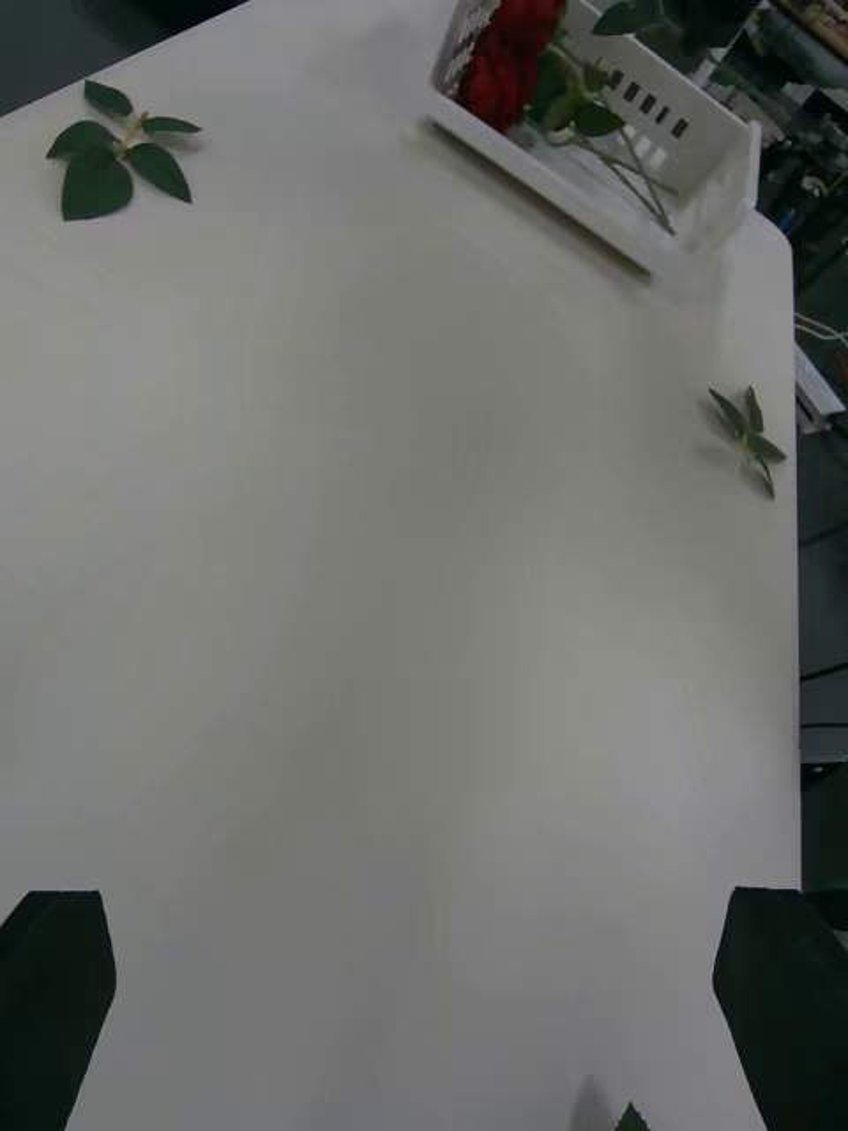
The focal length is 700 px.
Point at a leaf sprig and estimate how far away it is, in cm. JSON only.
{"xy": [96, 174], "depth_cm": 48.6}
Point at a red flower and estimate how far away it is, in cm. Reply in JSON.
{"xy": [499, 80], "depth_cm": 70.8}
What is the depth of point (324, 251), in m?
0.560
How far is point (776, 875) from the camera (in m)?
0.447
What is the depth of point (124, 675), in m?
0.337
